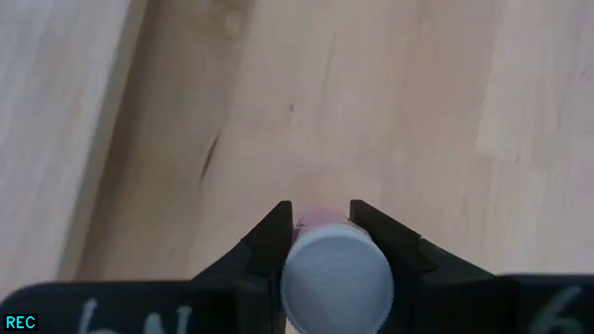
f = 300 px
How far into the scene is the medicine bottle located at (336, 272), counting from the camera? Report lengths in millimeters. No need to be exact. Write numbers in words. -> sixty-six millimetres
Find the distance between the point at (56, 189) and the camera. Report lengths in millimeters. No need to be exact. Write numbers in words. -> one hundred nineteen millimetres
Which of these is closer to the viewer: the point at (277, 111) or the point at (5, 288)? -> the point at (5, 288)
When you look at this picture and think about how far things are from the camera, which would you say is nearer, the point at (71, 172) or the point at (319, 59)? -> the point at (71, 172)
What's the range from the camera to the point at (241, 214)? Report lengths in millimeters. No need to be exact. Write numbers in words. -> one hundred sixty-six millimetres
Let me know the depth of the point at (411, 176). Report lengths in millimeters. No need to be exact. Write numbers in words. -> one hundred seventy-one millimetres
